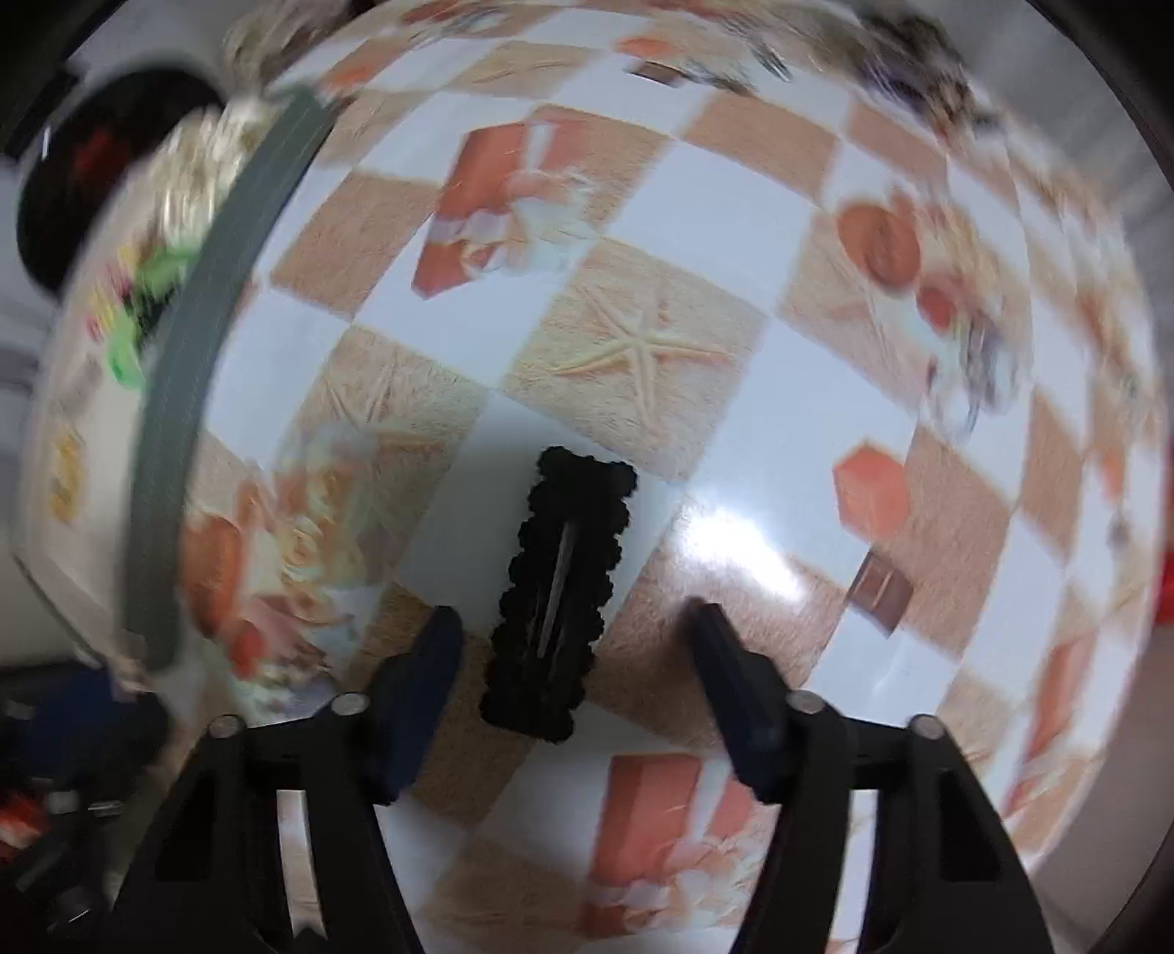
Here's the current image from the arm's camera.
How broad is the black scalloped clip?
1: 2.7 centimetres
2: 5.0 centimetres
1

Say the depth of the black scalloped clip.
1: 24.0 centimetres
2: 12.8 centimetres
2

